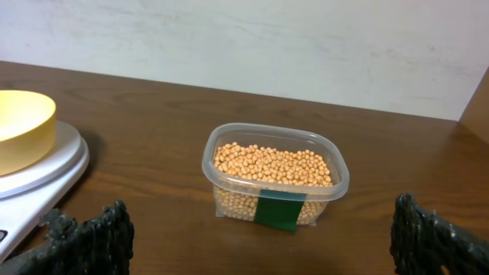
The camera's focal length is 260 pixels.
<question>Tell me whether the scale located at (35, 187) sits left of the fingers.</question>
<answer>Yes.</answer>
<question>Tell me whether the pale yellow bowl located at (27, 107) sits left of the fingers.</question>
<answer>Yes.</answer>
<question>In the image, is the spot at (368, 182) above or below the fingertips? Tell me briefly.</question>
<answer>The spot at (368, 182) appears above the fingertips in the image.</answer>
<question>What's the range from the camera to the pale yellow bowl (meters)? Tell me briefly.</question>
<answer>Approximately 0.304 meters.</answer>
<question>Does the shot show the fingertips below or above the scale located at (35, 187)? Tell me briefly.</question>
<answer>The fingertips appear below the scale located at (35, 187) in the shot.</answer>
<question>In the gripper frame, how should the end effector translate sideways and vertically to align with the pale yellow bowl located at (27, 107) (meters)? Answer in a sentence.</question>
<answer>It's 0.269 meters to the left and 0.027 meters down.</answer>
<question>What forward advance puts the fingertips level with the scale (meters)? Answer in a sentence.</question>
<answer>I'd say 0.144 meters.</answer>
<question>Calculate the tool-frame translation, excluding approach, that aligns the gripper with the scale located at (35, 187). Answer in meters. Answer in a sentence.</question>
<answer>To line the gripper up with the scale located at (35, 187) in its own frame, it should move 0.225 meters to the left and 0.087 meters down.</answer>
